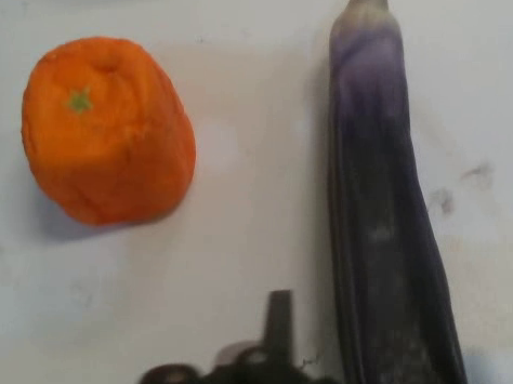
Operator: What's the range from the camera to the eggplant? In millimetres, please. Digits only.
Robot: 236
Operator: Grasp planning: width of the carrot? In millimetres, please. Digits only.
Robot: 65
